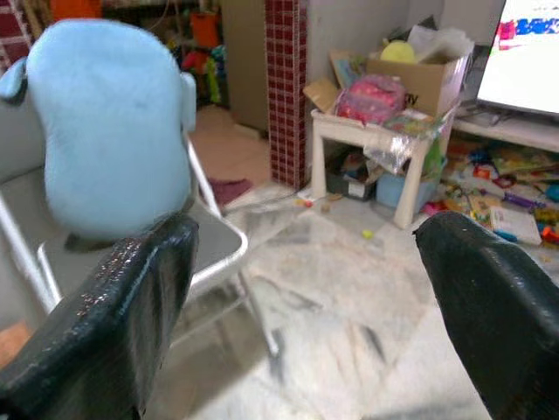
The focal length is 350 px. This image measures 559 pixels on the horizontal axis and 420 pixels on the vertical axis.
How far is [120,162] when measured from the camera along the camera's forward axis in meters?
0.78

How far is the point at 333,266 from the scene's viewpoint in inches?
50.18

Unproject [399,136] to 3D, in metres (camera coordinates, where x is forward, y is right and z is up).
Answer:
(1.228, 0.418, 0.237)

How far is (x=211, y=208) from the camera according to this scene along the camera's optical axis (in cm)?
91.8

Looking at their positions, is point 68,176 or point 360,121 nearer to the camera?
point 68,176

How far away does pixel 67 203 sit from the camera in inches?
29.52

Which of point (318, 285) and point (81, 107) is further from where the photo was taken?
point (318, 285)

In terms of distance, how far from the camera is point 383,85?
4.235ft

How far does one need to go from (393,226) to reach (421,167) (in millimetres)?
274

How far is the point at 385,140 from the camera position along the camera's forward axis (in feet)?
4.15

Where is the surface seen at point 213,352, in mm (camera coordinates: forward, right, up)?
(1013, -187, -419)

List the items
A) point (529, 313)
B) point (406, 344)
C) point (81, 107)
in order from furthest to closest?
point (406, 344), point (81, 107), point (529, 313)

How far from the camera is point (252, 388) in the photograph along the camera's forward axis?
923 mm

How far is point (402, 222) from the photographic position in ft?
4.68

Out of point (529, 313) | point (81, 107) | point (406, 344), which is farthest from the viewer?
point (406, 344)

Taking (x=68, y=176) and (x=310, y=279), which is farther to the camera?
(x=310, y=279)

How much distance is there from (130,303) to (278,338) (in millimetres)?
1046

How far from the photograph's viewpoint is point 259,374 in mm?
955

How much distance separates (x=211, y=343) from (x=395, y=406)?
0.52 metres

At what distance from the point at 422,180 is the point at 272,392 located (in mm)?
932

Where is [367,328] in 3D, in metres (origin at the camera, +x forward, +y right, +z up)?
(1.059, 0.264, -0.367)

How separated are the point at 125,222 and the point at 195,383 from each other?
1.559 feet

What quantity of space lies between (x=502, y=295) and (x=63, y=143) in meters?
0.84
